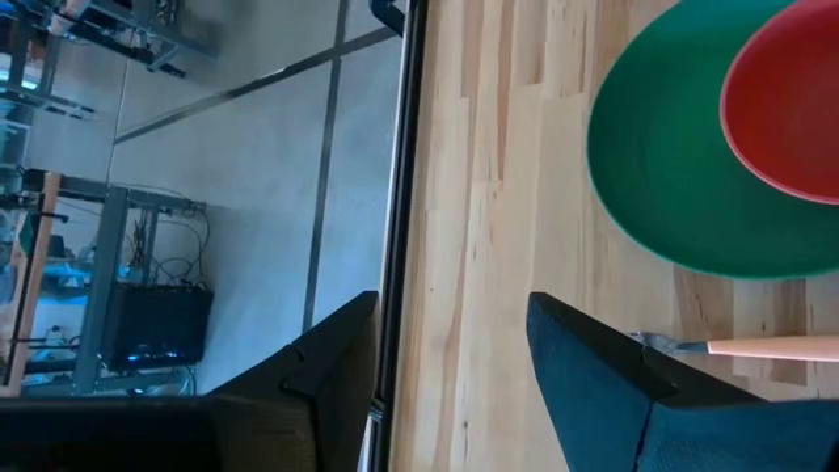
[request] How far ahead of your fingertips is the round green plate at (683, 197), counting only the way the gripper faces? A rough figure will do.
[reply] About 27 cm
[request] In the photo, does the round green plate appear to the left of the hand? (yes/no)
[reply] No
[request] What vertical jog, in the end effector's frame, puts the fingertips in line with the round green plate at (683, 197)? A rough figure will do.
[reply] Down: 4 cm
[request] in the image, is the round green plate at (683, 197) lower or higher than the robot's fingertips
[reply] Higher
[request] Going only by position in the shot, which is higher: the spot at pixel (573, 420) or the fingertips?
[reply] The fingertips
